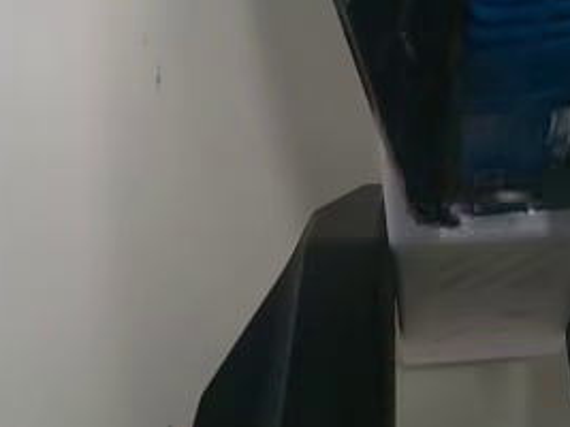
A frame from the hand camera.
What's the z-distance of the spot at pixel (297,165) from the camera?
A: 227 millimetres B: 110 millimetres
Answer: B
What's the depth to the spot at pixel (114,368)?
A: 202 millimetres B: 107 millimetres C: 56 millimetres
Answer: B
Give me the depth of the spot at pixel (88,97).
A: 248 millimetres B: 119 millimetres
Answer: B
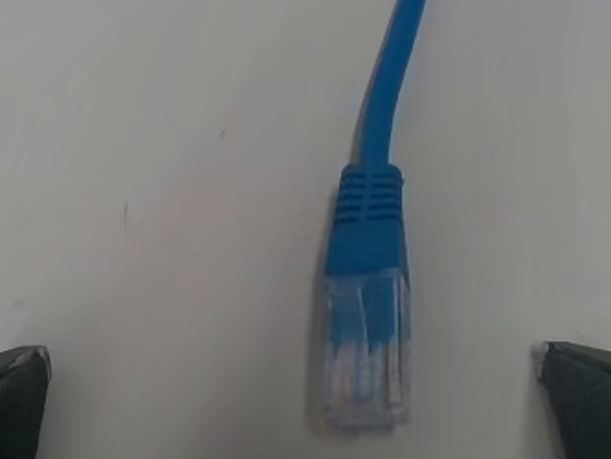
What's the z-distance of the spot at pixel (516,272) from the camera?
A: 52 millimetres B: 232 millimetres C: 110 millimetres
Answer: C
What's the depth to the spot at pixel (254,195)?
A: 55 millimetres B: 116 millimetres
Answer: B
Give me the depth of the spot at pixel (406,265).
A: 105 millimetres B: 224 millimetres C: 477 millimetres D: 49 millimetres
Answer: A
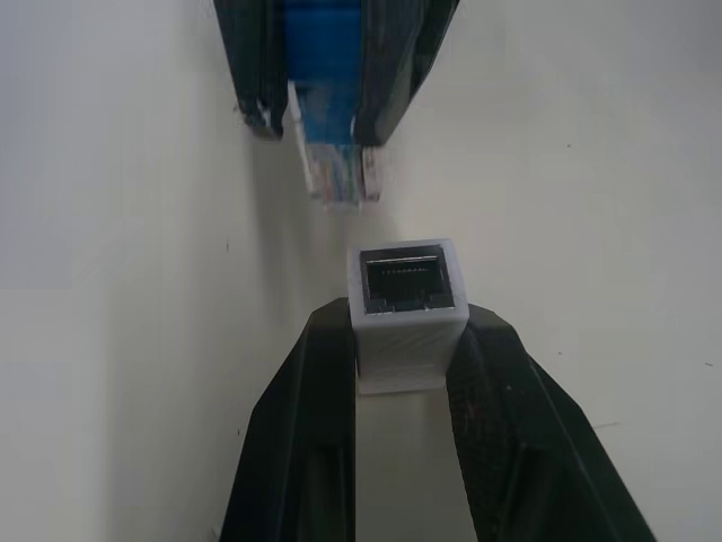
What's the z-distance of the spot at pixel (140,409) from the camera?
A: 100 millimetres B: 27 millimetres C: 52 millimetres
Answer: A
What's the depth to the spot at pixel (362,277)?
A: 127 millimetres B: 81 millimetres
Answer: B
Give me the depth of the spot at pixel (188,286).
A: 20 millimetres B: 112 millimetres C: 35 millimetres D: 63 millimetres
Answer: B
